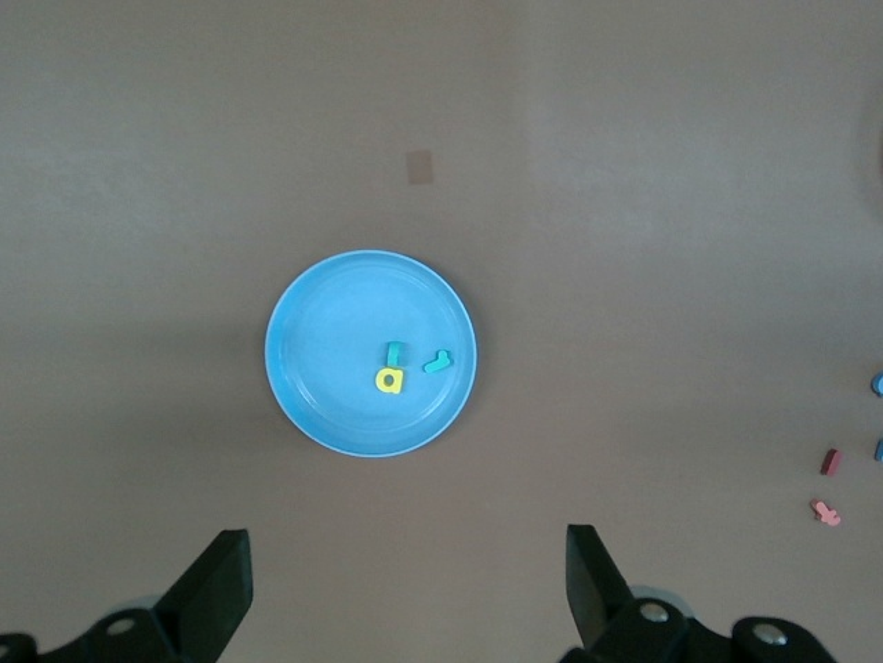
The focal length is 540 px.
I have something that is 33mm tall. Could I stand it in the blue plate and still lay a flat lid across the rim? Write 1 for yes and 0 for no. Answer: 0
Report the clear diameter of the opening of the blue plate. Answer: 188mm.
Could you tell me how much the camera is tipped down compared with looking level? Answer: 81°.
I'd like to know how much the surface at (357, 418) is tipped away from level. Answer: 10°.
